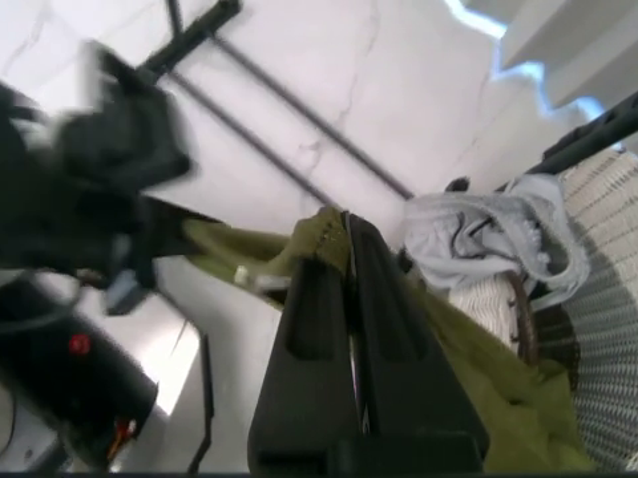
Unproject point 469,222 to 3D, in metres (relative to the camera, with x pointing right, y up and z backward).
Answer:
(0.193, 0.021, -0.562)

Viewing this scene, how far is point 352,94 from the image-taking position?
1078mm

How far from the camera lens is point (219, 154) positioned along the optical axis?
969mm

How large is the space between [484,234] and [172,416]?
485mm

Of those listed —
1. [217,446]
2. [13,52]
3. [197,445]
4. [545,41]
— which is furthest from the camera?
[545,41]

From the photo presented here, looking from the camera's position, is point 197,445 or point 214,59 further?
point 214,59

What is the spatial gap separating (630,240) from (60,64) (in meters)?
1.17

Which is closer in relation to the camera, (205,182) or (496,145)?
(205,182)

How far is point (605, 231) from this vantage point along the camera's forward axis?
0.70m

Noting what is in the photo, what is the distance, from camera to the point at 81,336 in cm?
59.3

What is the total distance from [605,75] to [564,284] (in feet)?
2.66

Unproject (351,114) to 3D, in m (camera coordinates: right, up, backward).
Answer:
(0.078, 0.304, -1.062)

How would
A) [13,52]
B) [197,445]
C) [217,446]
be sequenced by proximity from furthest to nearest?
[13,52] > [217,446] > [197,445]

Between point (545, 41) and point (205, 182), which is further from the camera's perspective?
point (545, 41)

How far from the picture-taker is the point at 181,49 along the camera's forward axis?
99.0 cm

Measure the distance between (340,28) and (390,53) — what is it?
0.472ft

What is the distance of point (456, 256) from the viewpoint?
1.872 feet

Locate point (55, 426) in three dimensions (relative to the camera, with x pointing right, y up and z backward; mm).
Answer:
(-256, -183, -405)

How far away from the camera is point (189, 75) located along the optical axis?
1.00m

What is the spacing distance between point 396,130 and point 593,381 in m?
0.67

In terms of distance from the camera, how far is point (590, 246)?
2.394ft

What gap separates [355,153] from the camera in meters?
1.03

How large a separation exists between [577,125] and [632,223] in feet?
2.07
